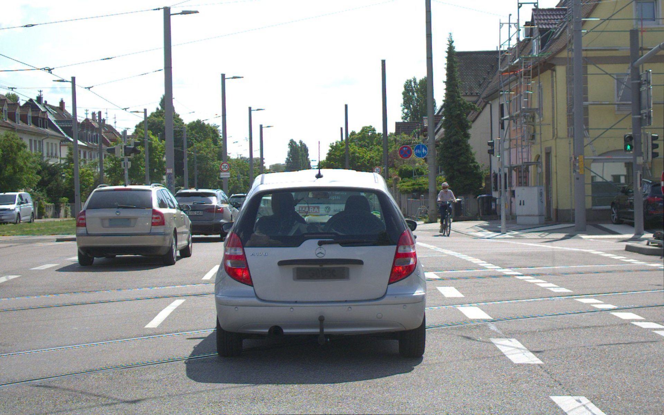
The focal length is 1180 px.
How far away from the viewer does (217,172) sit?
72.4 m

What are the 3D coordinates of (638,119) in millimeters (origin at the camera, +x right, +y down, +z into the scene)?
(11574, -3115, 44366)

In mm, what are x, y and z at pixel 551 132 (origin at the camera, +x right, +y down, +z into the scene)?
(9010, -2862, 48231)

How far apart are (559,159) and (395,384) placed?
39226 mm

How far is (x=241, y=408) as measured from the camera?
7.90 meters

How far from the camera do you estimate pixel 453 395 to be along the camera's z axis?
872cm

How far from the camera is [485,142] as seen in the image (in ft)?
241

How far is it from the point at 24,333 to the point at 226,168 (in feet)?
199

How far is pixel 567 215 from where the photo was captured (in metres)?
45.0

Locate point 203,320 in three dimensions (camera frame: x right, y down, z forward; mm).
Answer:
(-1378, 1268, 12904)

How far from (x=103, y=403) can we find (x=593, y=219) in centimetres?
3284

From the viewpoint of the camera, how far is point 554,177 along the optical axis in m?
47.2

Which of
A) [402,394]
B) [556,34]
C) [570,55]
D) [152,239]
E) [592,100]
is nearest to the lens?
[402,394]

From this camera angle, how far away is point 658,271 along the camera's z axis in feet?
64.5

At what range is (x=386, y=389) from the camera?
868 centimetres

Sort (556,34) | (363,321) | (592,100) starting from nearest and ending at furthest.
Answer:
(363,321) → (592,100) → (556,34)

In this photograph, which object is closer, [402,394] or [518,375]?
[402,394]

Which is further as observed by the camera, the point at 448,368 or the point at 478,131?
the point at 478,131

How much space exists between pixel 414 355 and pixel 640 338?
9.22 ft

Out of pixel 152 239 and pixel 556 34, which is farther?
pixel 556 34

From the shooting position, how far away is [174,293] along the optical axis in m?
16.4

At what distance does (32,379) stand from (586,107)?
32.4 m

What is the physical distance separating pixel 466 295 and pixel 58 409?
856 cm
